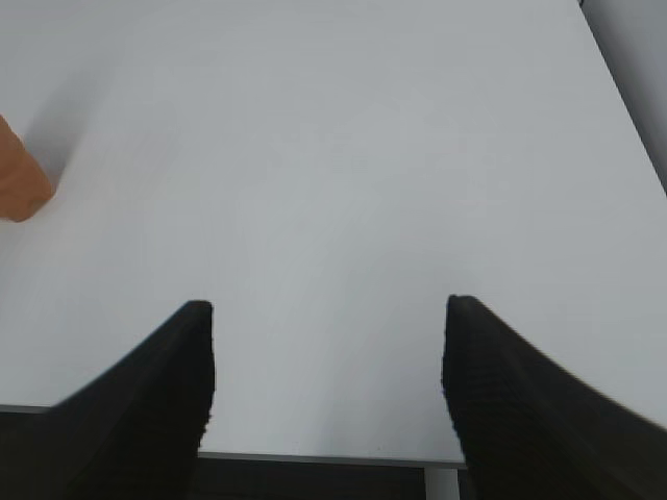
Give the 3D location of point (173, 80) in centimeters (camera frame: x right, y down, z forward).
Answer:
(-17.9, -16.6, 56.9)

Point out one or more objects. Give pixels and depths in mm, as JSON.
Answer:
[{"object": "bottle", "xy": [19, 182], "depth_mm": 429}]

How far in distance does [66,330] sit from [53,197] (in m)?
0.14

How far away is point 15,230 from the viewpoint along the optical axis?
0.45m

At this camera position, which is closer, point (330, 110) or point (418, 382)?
point (418, 382)

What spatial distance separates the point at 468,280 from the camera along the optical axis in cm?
40.8

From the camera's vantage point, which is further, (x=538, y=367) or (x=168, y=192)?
(x=168, y=192)

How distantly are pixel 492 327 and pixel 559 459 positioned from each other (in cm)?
3.6

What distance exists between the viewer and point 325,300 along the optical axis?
15.73 inches

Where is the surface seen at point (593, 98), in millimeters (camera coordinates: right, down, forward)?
(268, -138, 536)

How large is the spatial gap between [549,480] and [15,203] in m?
0.48

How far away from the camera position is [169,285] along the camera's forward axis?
41.0 centimetres

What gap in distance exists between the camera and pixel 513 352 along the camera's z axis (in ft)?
0.30

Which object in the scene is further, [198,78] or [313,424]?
[198,78]

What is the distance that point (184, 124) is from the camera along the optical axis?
0.53 meters

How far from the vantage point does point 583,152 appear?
0.49 meters

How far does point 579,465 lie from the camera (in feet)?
0.20

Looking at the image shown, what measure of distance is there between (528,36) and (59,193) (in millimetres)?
534
